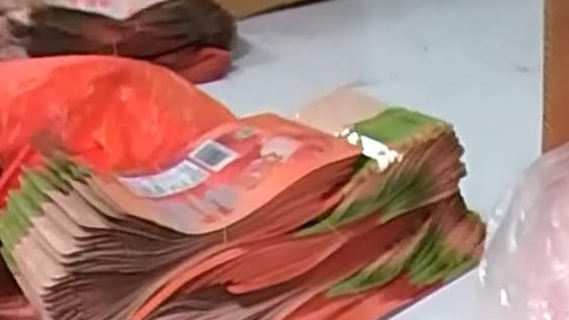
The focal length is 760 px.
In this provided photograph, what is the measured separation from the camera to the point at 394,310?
58.3 cm

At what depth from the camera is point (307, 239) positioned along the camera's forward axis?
55.8 centimetres

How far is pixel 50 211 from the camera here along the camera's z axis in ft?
1.730

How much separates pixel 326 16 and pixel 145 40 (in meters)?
0.260

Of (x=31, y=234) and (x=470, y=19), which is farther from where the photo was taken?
(x=470, y=19)

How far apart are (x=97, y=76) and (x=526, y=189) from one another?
1.407 feet

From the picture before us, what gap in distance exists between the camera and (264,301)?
1.776 ft

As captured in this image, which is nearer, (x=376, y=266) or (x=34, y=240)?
(x=34, y=240)

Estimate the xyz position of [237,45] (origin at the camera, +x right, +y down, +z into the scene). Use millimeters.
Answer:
(-66, -162, 1079)

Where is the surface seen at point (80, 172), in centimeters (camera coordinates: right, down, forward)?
(-14.7, 0.9, 54.8)

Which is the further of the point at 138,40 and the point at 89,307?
the point at 138,40

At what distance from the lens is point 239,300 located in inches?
21.09

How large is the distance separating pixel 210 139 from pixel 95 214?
167 mm

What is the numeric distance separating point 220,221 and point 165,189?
0.077m

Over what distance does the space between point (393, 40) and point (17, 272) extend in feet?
2.138

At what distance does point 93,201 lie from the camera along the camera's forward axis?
511 millimetres

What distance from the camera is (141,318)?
0.507 metres

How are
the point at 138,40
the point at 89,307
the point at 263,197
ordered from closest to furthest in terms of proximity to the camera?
the point at 89,307, the point at 263,197, the point at 138,40

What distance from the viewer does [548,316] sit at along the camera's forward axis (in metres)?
0.382

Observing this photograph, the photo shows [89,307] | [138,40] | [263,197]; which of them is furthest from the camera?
[138,40]

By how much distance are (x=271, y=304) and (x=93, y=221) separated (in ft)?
0.462

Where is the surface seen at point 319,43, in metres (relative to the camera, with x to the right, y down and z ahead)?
(0.047, -0.156, 1.025)

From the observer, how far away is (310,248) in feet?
1.832
